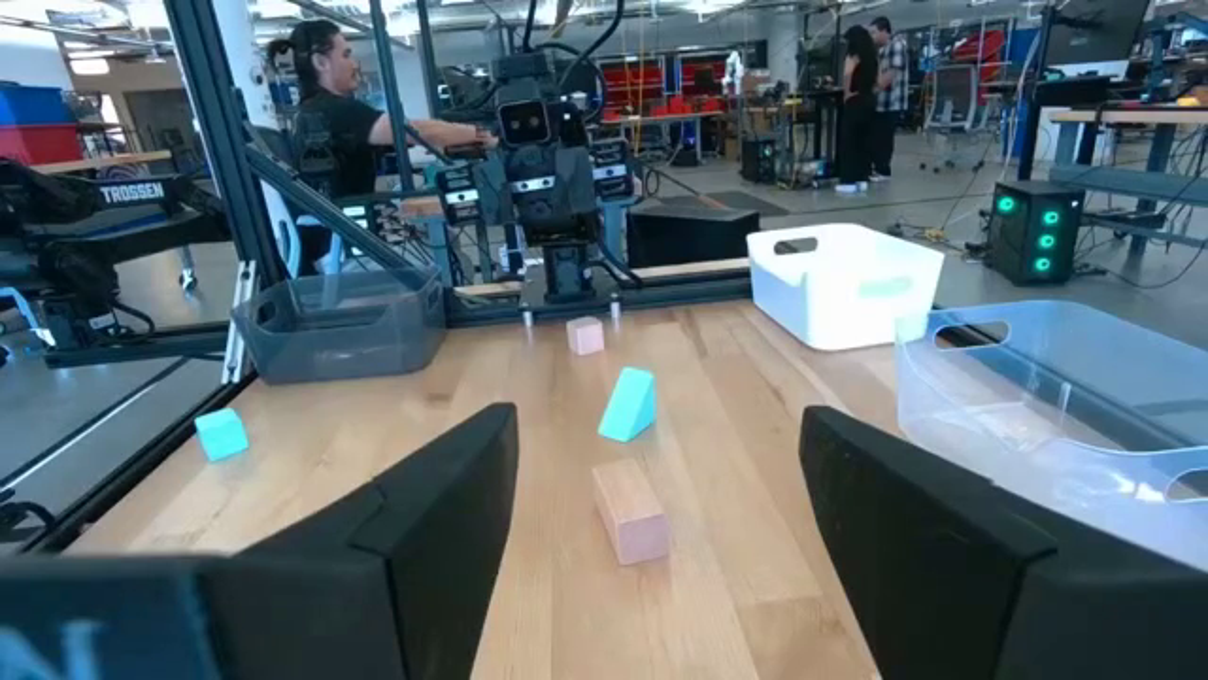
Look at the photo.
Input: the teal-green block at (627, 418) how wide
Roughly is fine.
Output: The true width of the teal-green block at (627, 418) is 38 millimeters.
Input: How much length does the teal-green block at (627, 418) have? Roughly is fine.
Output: The estimate for the length of the teal-green block at (627, 418) is 58 millimeters.
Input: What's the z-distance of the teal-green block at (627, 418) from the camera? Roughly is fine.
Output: Looking through the camera, the teal-green block at (627, 418) is about 483 millimeters away.
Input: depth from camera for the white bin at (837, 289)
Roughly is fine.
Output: Judging by eye, the white bin at (837, 289) is 576 millimeters from the camera.
